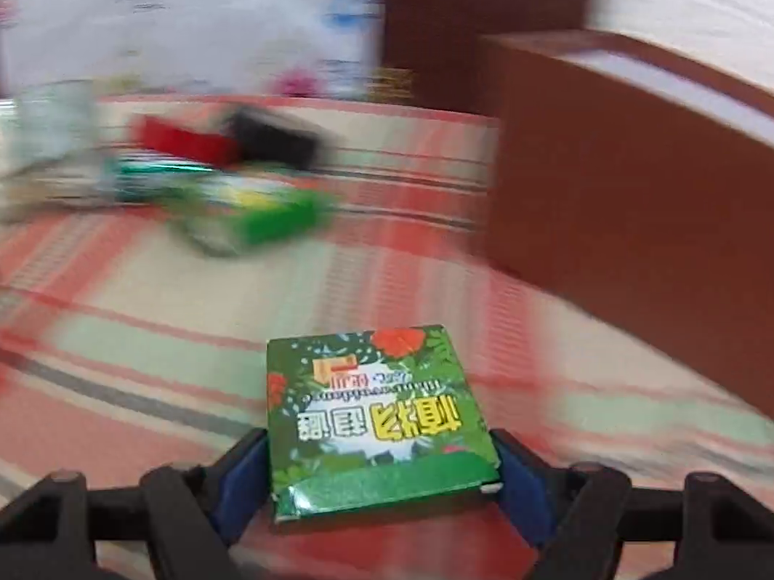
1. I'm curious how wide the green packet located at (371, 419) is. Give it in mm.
52 mm
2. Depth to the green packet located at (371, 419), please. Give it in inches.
5 in
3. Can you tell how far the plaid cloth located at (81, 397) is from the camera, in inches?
7 in
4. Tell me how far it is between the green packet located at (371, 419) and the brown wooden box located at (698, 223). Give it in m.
0.14 m
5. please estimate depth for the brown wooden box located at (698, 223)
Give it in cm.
18 cm
